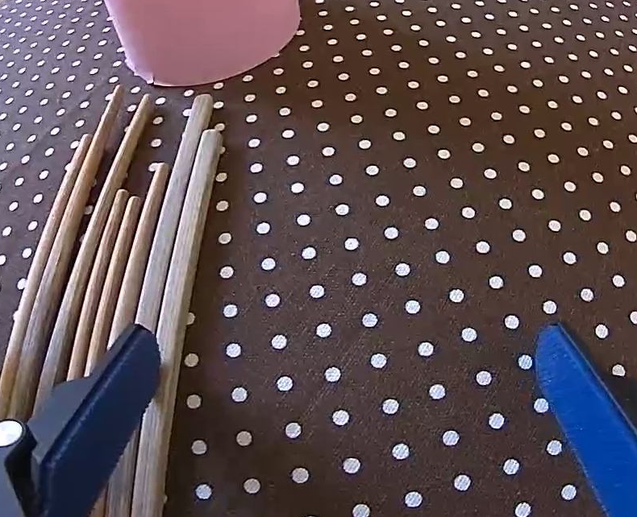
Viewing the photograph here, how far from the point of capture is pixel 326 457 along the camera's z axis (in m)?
0.113

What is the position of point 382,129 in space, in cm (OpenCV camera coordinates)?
(2.2, -4.4, 16.3)

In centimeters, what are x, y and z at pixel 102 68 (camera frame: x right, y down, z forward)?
(-10.1, -8.4, 20.0)

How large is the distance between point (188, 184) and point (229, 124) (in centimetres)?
3.2

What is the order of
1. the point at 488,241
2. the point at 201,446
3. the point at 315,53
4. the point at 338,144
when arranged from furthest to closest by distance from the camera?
the point at 315,53 > the point at 338,144 > the point at 488,241 > the point at 201,446

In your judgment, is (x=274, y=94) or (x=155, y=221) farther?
(x=274, y=94)

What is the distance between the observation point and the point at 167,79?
18.5 centimetres

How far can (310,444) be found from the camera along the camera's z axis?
0.115m

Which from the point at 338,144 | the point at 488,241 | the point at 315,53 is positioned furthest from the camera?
the point at 315,53

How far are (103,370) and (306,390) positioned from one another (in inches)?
1.96

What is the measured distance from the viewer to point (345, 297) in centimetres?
13.3

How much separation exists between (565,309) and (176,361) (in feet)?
0.344

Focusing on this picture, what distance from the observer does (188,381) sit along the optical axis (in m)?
0.126

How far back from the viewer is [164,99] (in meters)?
0.184

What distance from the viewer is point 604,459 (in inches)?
3.00

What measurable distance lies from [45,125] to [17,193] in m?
0.037

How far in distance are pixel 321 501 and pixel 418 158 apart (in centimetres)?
10.6

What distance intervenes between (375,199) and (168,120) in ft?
0.283

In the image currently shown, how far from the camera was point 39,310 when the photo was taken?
13.5 centimetres

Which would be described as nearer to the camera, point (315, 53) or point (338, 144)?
point (338, 144)

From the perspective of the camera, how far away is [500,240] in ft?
0.448

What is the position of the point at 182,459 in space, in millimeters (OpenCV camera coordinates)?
(-34, 51, 115)

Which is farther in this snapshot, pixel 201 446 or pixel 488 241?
pixel 488 241
